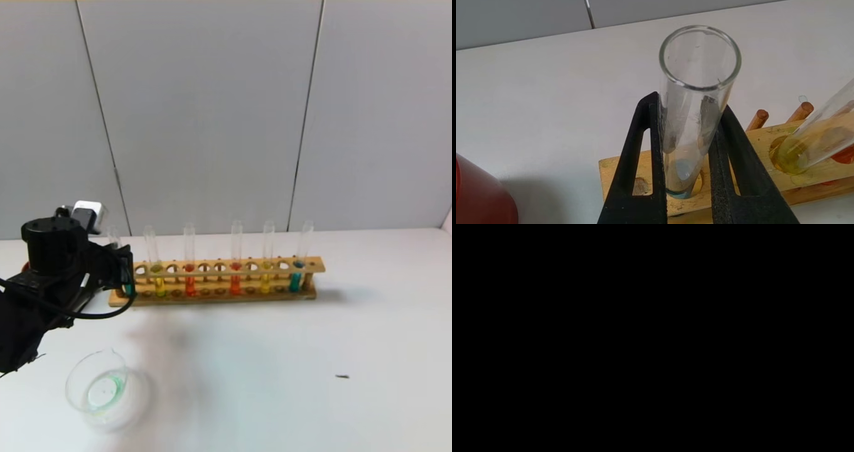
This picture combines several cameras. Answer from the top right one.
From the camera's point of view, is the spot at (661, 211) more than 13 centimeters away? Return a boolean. False
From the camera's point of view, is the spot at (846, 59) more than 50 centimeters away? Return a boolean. False
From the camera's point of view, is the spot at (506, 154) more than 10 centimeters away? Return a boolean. True
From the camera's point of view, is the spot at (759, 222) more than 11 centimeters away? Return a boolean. False
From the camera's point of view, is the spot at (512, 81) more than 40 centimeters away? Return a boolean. False
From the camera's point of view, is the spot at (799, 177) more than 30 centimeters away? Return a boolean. False
